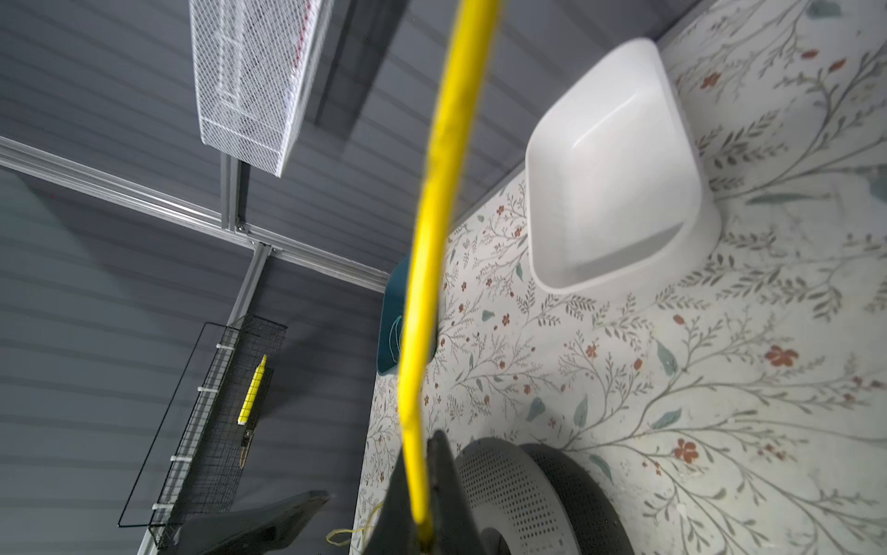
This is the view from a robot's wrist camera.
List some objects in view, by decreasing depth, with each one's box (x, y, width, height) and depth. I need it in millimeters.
1. teal bin: [377, 258, 60, 117]; 764 mm
2. black wire basket: [148, 315, 138, 234]; 639 mm
3. white plastic tray: [526, 39, 194, 258]; 349 mm
4. white mesh basket: [190, 0, 143, 177]; 344 mm
5. gray perforated disc: [456, 438, 124, 117]; 288 mm
6. gray perforated disc: [520, 444, 114, 111]; 252 mm

